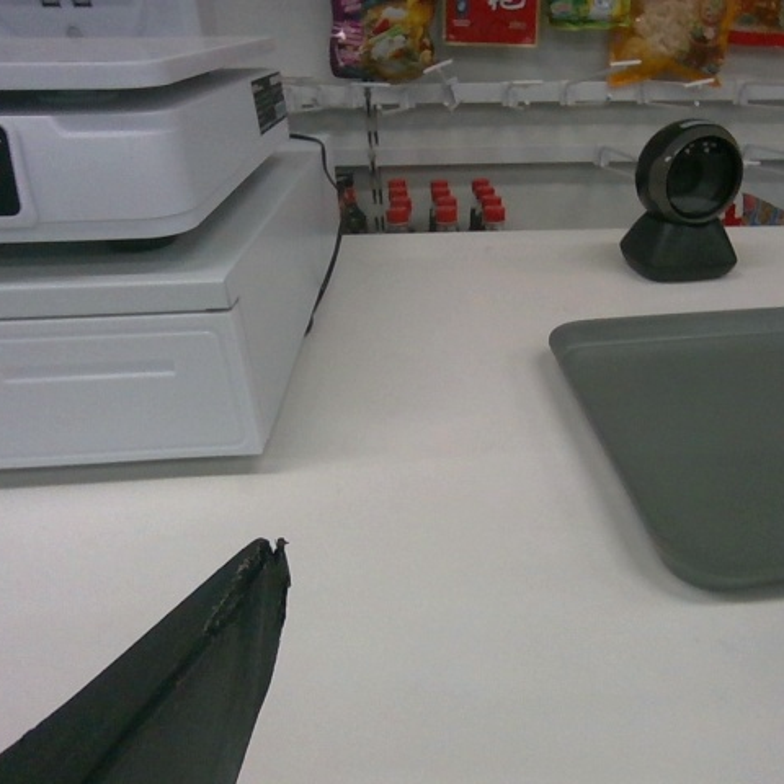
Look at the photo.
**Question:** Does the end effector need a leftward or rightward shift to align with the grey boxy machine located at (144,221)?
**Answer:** left

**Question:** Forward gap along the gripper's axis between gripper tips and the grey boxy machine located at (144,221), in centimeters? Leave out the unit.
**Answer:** 22.2

